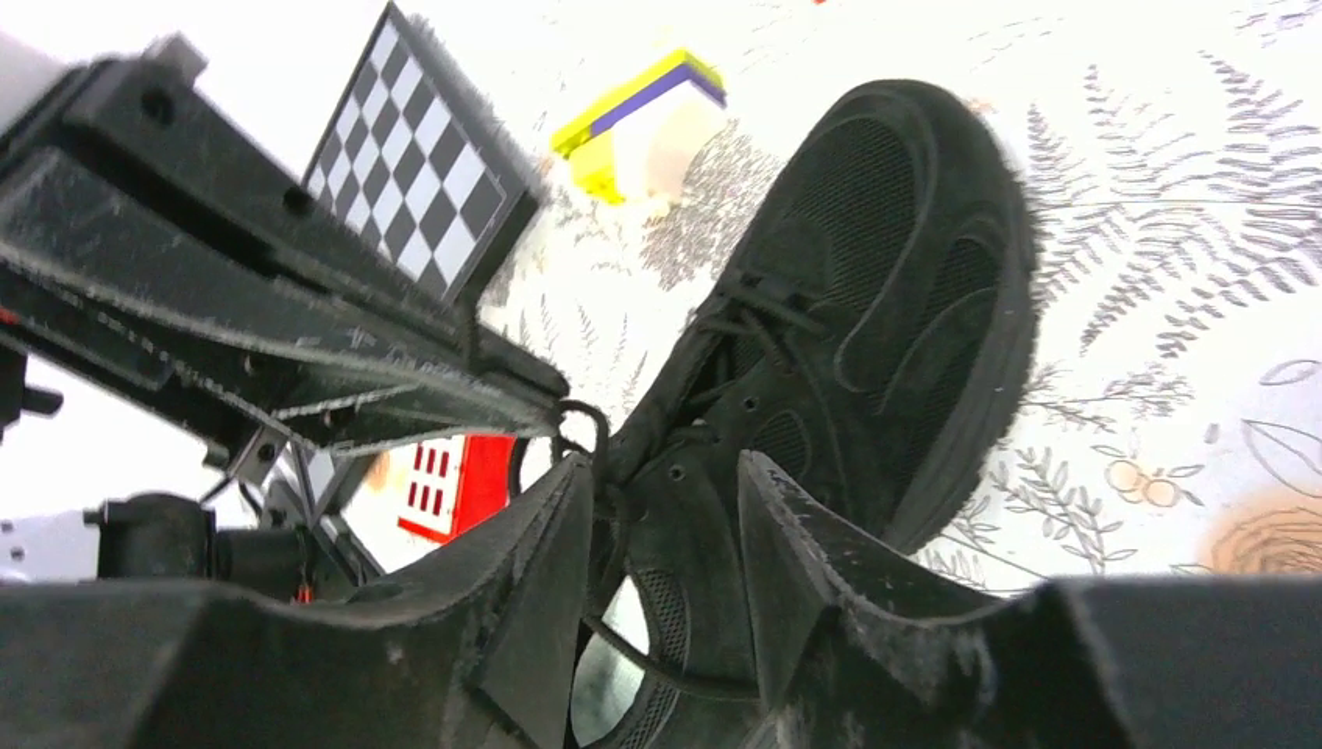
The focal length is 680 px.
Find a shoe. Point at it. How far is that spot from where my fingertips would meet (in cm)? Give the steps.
Where the fingertips would meet: pixel (663, 465), depth ≈ 14.9 cm
Shoe: pixel (847, 367), depth ≈ 20.0 cm
Ahead = object depth - fingertip depth = 20.0 - 14.9 = 5.1 cm
Right of the fingertips ≈ 5.4 cm
Down from the fingertips ≈ -2.3 cm
Straight-line distance = sqrt(ahead^2 + right^2 + down^2) = sqrt(5.1^2 + 5.4^2 + (-2.3)^2) = 7.8 cm
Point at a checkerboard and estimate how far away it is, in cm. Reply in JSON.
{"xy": [415, 178], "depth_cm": 48.9}
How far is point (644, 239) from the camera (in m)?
0.357
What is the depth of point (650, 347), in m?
0.342
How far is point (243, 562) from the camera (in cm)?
49.3
